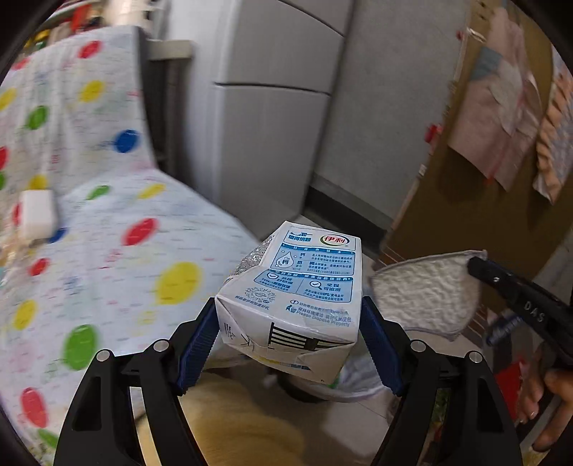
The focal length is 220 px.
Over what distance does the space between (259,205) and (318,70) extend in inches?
20.51

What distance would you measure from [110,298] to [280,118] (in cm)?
61.7

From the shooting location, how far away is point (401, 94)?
602mm

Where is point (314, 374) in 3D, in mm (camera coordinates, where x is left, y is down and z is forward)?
(-13, 67, 99)

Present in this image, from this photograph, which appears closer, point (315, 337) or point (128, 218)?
point (315, 337)

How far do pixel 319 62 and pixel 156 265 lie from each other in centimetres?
74.2

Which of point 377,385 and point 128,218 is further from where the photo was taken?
point 377,385

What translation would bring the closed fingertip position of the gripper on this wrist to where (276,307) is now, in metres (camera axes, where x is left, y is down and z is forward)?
(0.005, -0.007, -0.037)

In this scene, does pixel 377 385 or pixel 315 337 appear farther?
pixel 377 385

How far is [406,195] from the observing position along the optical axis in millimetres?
799

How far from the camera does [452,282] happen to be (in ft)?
0.560

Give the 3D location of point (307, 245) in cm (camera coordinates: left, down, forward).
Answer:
(-1.2, 0.1, 13.8)

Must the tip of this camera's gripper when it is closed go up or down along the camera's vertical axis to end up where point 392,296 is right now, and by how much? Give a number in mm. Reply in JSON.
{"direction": "down", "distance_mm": 23}

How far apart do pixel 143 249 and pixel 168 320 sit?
0.094 meters

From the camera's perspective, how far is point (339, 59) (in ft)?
2.133

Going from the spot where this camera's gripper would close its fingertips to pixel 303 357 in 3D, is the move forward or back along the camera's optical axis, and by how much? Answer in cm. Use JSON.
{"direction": "back", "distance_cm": 3.7}

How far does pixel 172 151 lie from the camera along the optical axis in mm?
525

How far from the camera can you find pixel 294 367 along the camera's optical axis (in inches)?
3.92

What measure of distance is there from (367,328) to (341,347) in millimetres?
21

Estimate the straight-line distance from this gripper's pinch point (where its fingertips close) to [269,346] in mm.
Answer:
37

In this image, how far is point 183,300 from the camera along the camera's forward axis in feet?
0.567

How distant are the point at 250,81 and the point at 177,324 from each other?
524mm

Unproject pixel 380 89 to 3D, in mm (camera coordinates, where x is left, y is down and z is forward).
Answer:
(-353, -592, 637)

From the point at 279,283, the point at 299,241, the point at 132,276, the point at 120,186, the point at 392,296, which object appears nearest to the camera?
the point at 279,283

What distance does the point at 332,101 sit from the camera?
78.1 cm

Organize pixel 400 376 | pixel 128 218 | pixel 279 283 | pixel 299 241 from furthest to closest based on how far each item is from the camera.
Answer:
pixel 128 218 → pixel 299 241 → pixel 279 283 → pixel 400 376

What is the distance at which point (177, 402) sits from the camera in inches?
1.90
